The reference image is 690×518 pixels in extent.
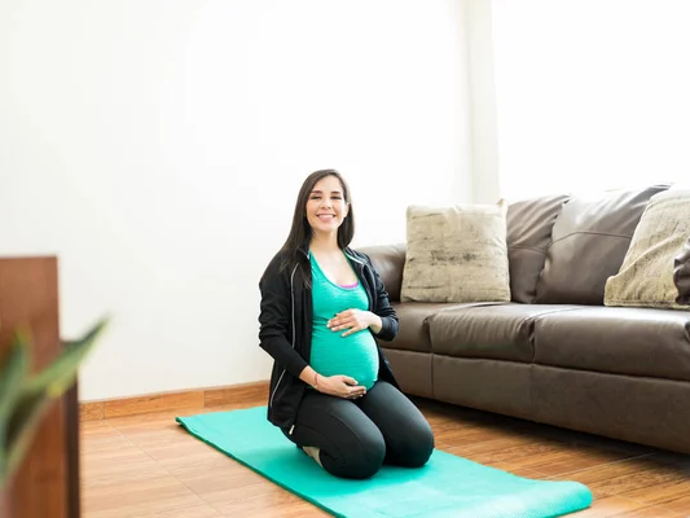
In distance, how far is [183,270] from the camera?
10.6 feet

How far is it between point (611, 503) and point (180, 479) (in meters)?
1.19

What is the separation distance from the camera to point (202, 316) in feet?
10.7

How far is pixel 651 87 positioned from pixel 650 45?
19 cm

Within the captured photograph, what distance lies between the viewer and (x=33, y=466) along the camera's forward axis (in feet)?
1.55

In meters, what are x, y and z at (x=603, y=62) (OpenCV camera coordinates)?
(1.30, -0.99, 3.49)

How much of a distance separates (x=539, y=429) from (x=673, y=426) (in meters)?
0.74

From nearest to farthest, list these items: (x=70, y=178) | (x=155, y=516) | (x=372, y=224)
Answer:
(x=155, y=516) < (x=70, y=178) < (x=372, y=224)

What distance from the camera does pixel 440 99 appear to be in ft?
13.5

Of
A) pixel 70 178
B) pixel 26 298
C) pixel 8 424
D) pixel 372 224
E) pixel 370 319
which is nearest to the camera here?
pixel 8 424

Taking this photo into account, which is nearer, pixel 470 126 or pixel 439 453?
pixel 439 453

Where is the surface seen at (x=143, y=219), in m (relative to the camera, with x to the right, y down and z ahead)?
(-0.92, -0.18, 3.14)

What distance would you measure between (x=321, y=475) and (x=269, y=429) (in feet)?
2.28

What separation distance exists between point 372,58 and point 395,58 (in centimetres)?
16

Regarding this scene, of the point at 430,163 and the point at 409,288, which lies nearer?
the point at 409,288

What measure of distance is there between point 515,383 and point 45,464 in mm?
2014

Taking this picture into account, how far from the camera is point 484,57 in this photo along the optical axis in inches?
162

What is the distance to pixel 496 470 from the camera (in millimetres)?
1979

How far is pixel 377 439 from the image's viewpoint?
1.91 m

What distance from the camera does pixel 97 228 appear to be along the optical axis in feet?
9.97

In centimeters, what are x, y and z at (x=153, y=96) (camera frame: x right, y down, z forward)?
(-89, -75, 319)

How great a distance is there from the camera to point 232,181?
11.1 feet
